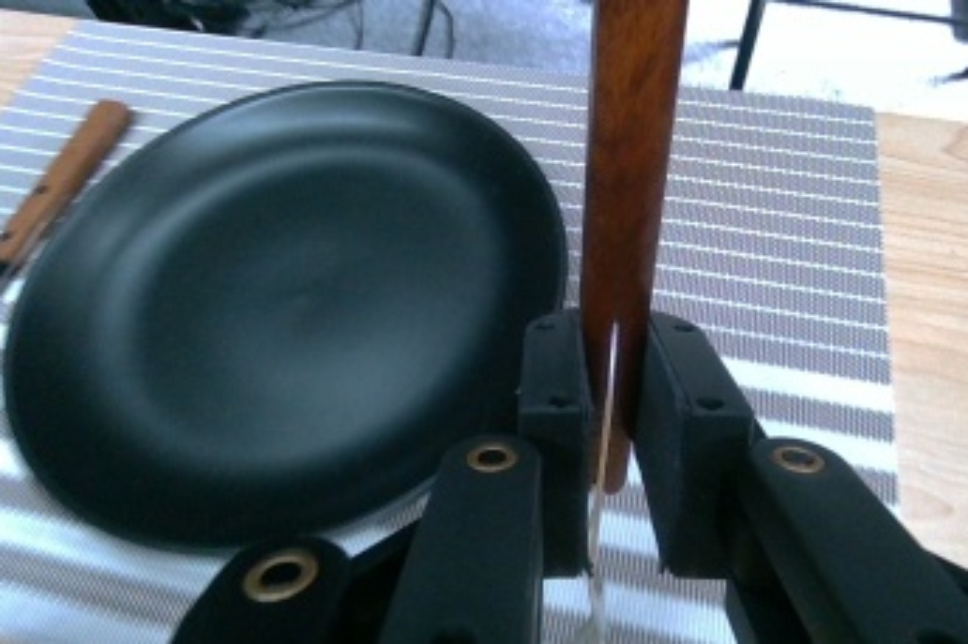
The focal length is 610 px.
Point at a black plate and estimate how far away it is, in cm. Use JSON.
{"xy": [294, 279], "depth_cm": 25.4}
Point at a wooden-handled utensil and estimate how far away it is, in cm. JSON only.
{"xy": [637, 37], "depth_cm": 6.9}
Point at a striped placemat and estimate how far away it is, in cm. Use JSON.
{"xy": [769, 274], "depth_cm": 25.2}
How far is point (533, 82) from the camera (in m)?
0.314
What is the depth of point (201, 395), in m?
0.230
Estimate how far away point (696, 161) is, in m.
0.283
